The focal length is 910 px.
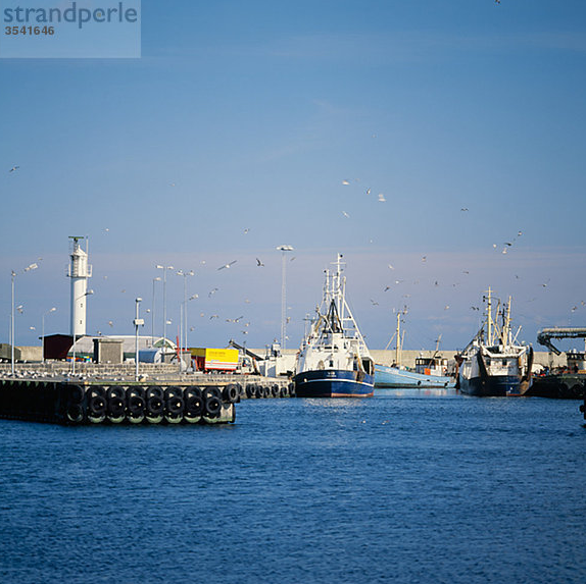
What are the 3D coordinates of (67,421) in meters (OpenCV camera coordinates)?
(-15.88, 9.15, 64.17)

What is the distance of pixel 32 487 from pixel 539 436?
39.2 m

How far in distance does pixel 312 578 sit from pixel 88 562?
685cm

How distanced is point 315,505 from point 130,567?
11.3 m

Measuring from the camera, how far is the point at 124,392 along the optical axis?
2520 inches

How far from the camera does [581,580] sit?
25990 millimetres

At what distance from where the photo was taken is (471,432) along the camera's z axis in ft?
225

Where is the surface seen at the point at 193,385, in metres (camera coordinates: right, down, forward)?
(-7.18, 6.79, 65.66)

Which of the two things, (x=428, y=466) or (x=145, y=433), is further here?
(x=145, y=433)

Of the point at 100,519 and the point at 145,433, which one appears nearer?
the point at 100,519

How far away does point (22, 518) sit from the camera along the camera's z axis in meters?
33.1

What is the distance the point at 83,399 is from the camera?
6353 cm

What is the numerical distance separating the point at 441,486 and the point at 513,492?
323 centimetres

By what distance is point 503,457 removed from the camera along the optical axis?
5301 centimetres

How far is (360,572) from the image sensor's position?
26.6 meters

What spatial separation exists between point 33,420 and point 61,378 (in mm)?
7395

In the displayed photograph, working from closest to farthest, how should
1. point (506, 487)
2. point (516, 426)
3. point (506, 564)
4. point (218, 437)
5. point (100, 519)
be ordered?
point (506, 564), point (100, 519), point (506, 487), point (218, 437), point (516, 426)

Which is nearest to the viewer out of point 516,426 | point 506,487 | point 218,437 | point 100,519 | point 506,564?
point 506,564

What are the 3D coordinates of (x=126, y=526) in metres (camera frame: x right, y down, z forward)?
(-5.89, 8.28, 32.10)

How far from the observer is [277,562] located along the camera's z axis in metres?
27.6

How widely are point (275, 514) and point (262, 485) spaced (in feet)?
21.0

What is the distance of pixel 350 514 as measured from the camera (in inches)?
1373

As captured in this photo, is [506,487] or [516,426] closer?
[506,487]
